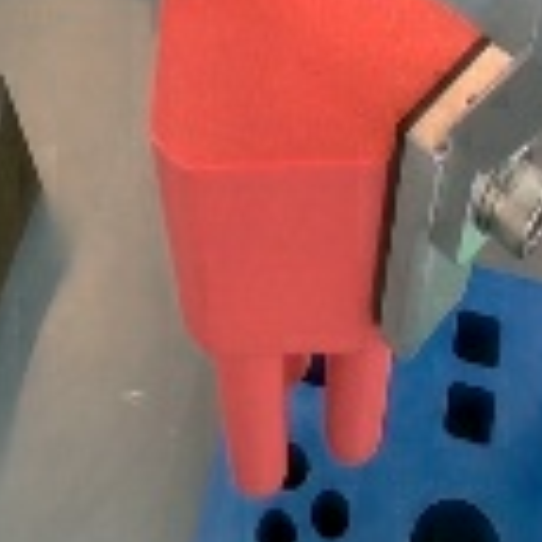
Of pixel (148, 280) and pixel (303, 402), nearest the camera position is pixel (303, 402).
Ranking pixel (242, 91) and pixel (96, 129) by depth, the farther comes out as pixel (96, 129).
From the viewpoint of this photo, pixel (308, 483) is 34.7 cm away.
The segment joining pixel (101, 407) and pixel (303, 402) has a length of 12.9 cm.
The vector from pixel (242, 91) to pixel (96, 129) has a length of 41.5 cm.
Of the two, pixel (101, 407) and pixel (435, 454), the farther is pixel (101, 407).
